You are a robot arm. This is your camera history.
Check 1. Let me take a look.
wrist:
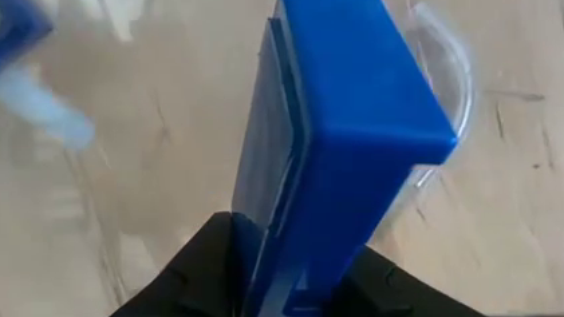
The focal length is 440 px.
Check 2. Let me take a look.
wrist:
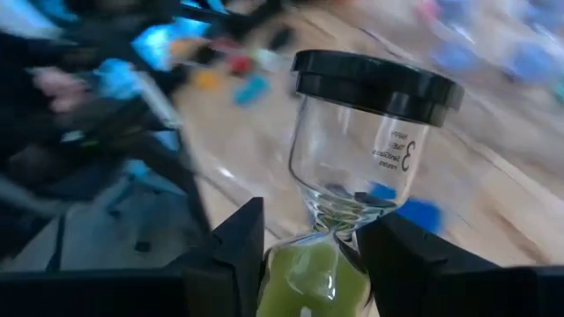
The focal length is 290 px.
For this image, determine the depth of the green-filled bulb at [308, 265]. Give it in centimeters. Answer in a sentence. It's 7.8 cm away.
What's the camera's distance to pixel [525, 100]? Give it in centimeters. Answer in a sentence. The depth is 30.0 cm.
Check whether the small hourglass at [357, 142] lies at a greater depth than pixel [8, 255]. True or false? false
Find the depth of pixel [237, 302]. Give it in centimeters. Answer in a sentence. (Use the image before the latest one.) Pixel [237, 302] sits about 8.1 cm away.
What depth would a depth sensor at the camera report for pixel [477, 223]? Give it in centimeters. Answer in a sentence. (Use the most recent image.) The depth is 26.0 cm.
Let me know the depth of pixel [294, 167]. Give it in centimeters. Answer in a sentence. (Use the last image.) It's roughly 8.3 cm from the lens.
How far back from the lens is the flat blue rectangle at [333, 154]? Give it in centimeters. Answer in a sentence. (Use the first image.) It's about 4.8 cm away.
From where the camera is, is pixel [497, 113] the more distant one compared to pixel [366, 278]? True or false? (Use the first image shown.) true
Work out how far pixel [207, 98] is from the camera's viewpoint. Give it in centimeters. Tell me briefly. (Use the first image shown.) About 12.4 cm from the camera.
